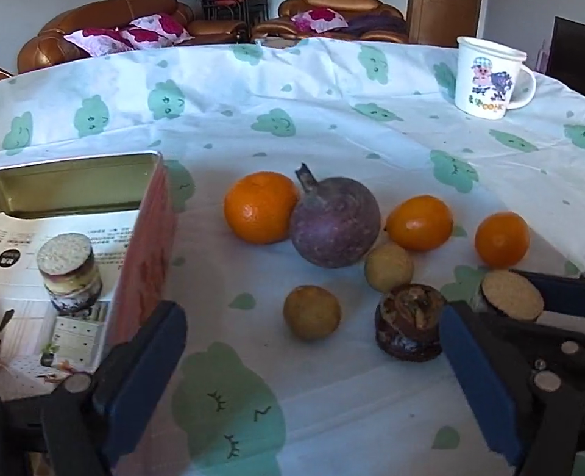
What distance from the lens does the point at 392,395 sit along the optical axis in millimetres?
148

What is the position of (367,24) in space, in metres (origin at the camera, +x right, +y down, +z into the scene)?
(0.717, -2.081, 3.165)

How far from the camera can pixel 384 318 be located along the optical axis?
163 mm

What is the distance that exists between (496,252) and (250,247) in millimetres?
147

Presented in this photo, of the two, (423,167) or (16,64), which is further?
(16,64)

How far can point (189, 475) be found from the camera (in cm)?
11.8

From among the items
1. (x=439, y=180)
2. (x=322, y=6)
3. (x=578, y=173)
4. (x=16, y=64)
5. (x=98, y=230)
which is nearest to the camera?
(x=98, y=230)

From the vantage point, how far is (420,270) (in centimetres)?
21.0

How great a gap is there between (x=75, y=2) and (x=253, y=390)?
330.0 cm

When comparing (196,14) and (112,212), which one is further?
(196,14)

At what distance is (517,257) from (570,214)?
0.121 m

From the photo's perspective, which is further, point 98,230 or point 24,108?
point 24,108

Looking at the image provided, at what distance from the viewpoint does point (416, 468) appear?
120 millimetres

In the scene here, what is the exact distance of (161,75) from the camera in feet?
1.304

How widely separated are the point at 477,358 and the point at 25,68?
2.819 metres

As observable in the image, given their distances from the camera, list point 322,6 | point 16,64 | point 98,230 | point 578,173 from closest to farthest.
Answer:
1. point 98,230
2. point 578,173
3. point 16,64
4. point 322,6

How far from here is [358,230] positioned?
0.181 meters

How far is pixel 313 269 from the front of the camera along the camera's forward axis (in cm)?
21.0

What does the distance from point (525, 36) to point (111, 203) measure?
354.8 cm

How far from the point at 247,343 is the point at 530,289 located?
0.443ft

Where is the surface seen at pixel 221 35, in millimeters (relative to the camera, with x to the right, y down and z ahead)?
(-674, -1827, 3006)

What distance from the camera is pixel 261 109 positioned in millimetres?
400

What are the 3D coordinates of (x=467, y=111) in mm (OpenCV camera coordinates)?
(235, -166, 441)
